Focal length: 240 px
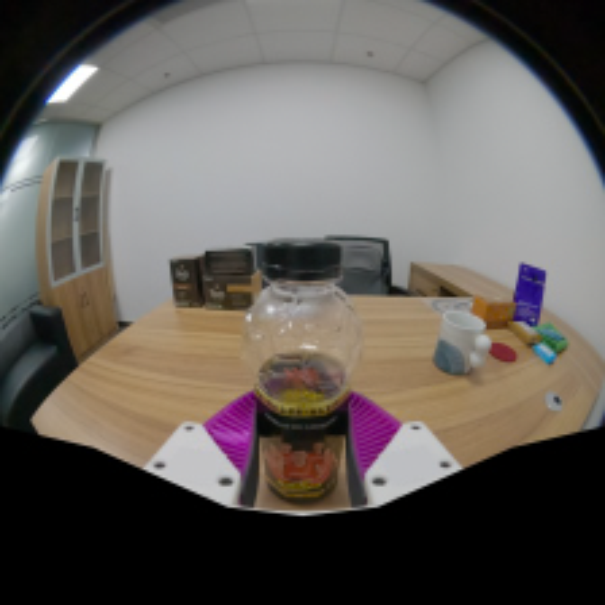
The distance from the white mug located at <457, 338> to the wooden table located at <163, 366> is 20.5 in.
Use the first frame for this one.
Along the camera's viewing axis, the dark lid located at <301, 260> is 3.8 in out.
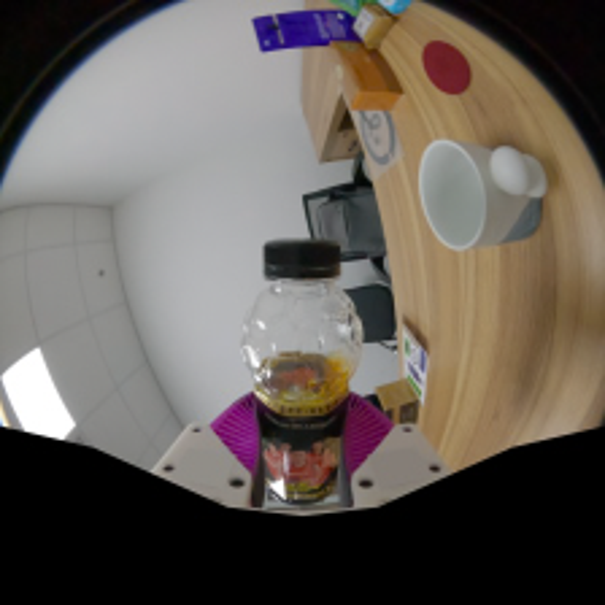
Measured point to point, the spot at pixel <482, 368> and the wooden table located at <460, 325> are 3.0 in apart.
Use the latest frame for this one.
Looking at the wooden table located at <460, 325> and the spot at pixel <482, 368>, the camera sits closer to the spot at pixel <482, 368>.
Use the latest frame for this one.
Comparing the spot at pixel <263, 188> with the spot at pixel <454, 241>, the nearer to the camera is the spot at pixel <454, 241>.
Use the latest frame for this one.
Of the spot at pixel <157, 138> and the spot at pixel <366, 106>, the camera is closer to the spot at pixel <366, 106>.
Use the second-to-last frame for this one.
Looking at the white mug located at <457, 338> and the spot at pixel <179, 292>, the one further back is the spot at pixel <179, 292>.
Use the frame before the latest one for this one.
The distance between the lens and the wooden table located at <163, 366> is 14.6 in.
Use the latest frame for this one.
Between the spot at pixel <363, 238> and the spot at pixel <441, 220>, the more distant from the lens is the spot at pixel <363, 238>.
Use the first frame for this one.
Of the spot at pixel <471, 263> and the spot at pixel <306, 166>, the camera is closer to the spot at pixel <471, 263>.
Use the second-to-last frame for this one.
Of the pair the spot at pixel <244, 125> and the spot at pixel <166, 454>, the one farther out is the spot at pixel <244, 125>.
